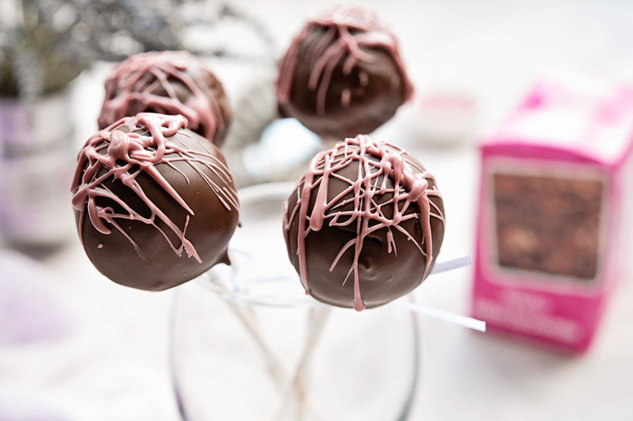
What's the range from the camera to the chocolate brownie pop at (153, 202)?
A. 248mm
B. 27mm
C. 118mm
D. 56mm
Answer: A.
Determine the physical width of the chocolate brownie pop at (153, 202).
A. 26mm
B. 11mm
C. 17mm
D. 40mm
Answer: D.
